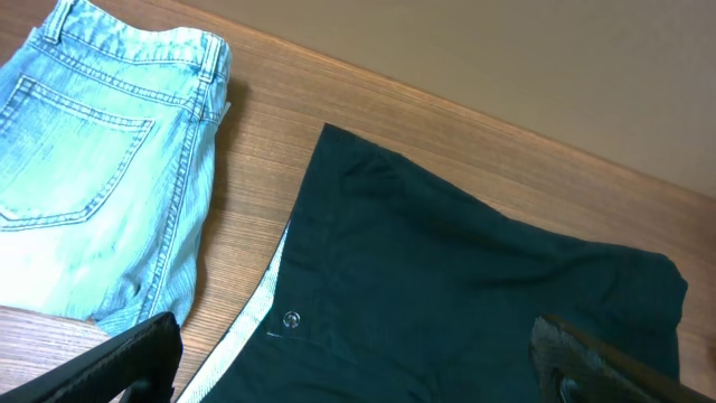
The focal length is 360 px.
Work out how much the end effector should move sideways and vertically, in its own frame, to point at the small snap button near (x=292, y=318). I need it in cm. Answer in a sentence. In the gripper's frame, pointing the fingers straight at the small snap button near (x=292, y=318) calls for a shift of 6.3 cm left and 18.1 cm down.
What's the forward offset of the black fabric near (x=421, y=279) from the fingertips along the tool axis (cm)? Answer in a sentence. Depth-wise, along the approach, the black fabric near (x=421, y=279) lies in front of the fingers by 25.0 cm.
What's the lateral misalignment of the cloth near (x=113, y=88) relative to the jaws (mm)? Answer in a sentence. The left/right displacement of the cloth near (x=113, y=88) relative to the tool tip is 240 mm left.
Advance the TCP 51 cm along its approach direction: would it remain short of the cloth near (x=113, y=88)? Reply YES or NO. NO
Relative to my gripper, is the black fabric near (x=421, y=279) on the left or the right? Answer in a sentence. With respect to the fingers, the black fabric near (x=421, y=279) is located on the right.
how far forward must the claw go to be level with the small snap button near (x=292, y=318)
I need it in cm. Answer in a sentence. The forward distance from the fingertips along the gripper's pointing direction to the small snap button near (x=292, y=318) is 19.3 cm.
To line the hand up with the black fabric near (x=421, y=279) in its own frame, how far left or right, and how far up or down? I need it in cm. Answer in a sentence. In the tool frame, pointing the fingers straight at the black fabric near (x=421, y=279) calls for a shift of 6.9 cm right and 17.8 cm down.
